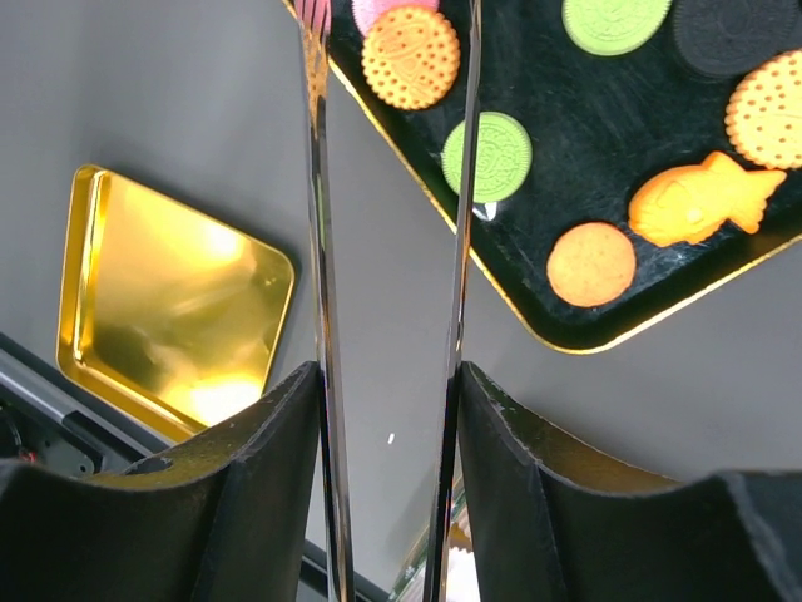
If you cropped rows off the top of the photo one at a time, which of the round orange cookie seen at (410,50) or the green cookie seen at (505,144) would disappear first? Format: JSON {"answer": "the round orange cookie"}
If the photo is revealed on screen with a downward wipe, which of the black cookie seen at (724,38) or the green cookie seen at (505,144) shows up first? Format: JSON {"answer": "the black cookie"}
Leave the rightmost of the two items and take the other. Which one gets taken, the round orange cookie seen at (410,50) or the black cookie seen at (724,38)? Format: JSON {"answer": "the round orange cookie"}
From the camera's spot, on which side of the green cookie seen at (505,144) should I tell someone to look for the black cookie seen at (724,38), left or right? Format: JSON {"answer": "right"}
